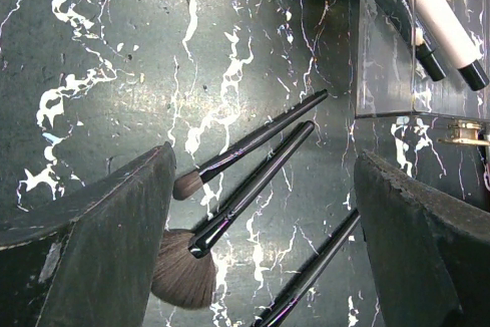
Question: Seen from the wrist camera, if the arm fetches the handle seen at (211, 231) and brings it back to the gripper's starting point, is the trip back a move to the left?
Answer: No

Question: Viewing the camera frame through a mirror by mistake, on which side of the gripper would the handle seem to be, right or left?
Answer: Right

